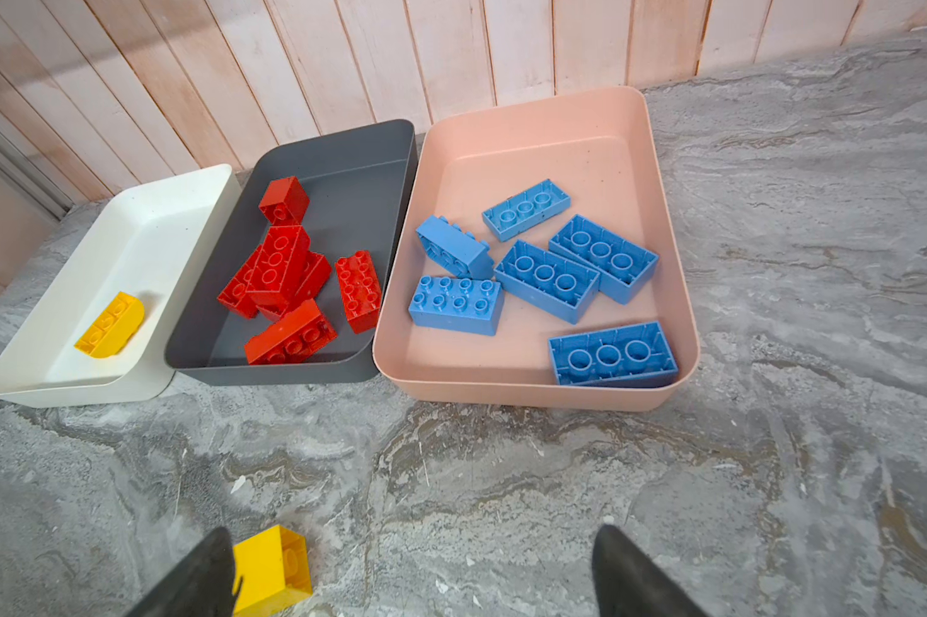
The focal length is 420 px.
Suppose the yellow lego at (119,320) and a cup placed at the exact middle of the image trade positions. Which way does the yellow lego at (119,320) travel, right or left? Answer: right
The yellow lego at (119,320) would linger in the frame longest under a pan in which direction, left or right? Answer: left
